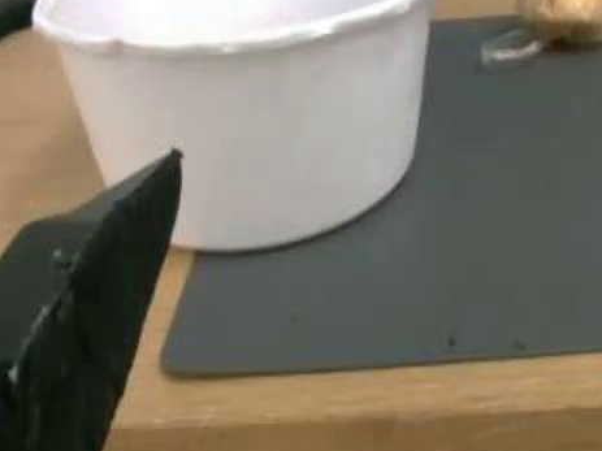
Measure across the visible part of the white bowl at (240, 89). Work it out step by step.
Real span ≈ 17.5 cm
Opposite edges: (82, 116), (423, 59)
Apparent span = √((423 − 82)² + (116 − 59)²) = 346 px
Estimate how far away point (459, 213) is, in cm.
34.2
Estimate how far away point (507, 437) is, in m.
0.250
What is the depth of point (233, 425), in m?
0.250
